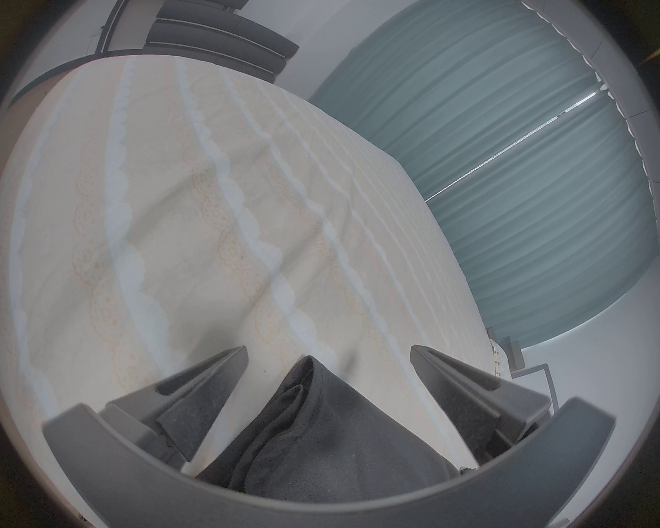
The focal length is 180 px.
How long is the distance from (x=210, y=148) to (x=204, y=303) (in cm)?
13.0

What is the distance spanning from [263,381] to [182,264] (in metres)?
0.077

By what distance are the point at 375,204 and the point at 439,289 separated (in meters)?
0.259

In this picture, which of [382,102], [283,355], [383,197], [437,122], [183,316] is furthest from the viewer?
[382,102]

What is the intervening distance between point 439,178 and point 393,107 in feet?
2.486

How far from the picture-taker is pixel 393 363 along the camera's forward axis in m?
0.163

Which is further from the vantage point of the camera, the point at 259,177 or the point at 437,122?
the point at 437,122

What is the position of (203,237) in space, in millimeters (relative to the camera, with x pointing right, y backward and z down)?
(-76, -93, -16)

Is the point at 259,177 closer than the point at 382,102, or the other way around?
the point at 259,177

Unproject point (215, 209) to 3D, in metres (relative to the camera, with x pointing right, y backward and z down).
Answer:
(-0.077, -0.105, -0.037)

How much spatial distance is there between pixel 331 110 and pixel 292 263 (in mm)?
2125

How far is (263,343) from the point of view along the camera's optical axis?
0.093 metres

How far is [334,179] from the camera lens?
0.246m

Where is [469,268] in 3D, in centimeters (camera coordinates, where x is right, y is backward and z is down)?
(118.1, -126.0, 4.2)

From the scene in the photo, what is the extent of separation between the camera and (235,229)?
11.0cm

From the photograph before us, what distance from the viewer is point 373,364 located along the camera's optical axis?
5.67 inches

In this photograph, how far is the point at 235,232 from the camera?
11.0 cm

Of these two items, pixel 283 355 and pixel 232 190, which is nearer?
pixel 283 355

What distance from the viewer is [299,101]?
335 millimetres

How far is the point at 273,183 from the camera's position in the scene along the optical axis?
15.4cm

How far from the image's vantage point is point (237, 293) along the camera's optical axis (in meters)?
0.095

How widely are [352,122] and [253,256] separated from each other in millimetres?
1927

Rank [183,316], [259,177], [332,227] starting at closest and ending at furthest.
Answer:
[183,316]
[259,177]
[332,227]
